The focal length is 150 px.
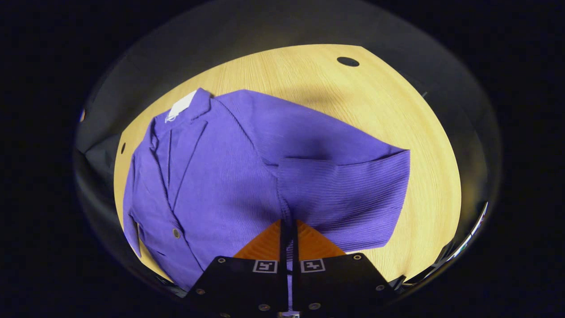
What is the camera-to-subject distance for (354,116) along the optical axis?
0.195 meters

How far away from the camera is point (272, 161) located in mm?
185

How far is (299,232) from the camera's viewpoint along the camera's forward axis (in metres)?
0.113

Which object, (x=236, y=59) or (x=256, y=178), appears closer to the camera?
(x=256, y=178)

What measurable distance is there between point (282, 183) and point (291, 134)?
0.254 feet

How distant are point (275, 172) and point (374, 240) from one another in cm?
16.5

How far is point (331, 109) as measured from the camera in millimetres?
204

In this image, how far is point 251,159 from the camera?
0.626 ft

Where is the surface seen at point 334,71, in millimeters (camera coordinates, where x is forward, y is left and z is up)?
(236, -108, 209)

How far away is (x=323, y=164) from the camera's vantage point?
0.534 feet

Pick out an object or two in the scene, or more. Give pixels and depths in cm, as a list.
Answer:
- button [177, 233]: 16.3 cm

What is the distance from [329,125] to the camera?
0.187 metres

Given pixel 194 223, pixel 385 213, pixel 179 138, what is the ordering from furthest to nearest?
pixel 179 138, pixel 194 223, pixel 385 213

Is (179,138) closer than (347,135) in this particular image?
No

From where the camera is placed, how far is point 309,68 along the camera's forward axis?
0.809 feet

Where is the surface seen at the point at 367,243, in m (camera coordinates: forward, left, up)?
(0.124, -0.106, -0.118)

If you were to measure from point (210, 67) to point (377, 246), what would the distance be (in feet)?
1.918

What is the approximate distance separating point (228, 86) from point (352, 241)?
0.374 meters
